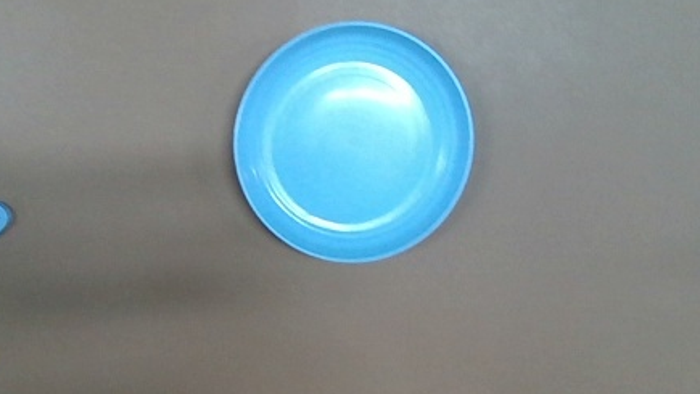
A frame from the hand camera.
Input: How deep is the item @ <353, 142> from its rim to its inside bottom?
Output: 2.1 cm
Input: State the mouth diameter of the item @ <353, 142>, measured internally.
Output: 18.7 cm
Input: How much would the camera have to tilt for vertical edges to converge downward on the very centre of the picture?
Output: 10°
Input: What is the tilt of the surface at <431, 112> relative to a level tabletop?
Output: 13°
